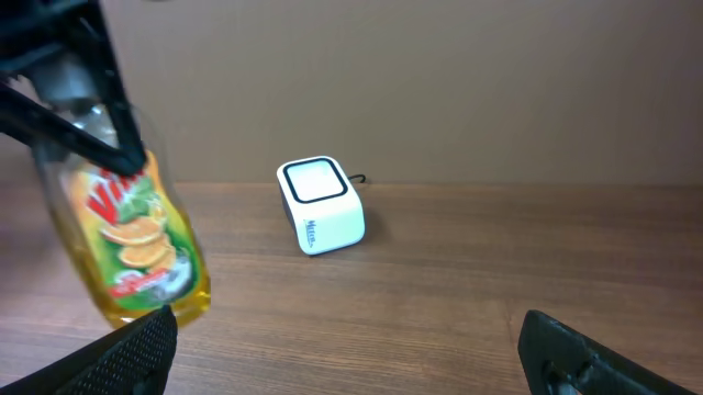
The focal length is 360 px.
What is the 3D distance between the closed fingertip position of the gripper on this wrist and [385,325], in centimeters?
26.4

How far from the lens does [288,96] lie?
1.949 ft

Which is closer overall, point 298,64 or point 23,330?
point 23,330

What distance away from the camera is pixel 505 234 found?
46.4 cm

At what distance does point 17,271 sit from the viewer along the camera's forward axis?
470mm

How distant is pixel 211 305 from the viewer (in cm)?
38.4

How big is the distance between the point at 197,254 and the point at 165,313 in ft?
0.468

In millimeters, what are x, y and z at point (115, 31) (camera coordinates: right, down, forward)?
(-392, -280, 596)

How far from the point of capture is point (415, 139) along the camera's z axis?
0.589 metres

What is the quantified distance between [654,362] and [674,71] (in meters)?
0.409

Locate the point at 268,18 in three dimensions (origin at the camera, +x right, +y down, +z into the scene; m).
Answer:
(-0.121, -0.274, 0.542)

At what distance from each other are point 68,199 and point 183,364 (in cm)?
20.6

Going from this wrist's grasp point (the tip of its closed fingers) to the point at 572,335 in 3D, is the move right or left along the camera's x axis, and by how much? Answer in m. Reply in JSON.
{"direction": "right", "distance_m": 0.048}

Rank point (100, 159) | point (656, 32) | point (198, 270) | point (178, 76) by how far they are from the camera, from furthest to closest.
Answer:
point (178, 76) > point (656, 32) > point (198, 270) > point (100, 159)

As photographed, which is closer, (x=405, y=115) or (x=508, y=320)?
(x=508, y=320)

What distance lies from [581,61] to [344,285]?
17.61 inches

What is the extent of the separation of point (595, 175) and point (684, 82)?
0.520 feet

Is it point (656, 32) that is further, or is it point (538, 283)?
point (656, 32)

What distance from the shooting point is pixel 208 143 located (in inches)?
26.21

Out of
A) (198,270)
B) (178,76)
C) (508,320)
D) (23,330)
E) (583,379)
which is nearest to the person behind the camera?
(583,379)

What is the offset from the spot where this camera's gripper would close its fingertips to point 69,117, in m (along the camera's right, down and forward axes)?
(-0.129, -0.071, 0.069)

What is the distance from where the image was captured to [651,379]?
60 mm

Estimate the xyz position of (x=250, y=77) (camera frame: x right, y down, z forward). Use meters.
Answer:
(-0.161, -0.199, 0.591)

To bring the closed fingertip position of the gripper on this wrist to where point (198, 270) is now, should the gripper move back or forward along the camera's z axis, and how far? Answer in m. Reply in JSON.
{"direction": "forward", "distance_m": 0.128}

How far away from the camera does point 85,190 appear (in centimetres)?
17.3

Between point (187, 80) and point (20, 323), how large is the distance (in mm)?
418

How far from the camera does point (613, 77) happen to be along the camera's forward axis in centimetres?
49.3
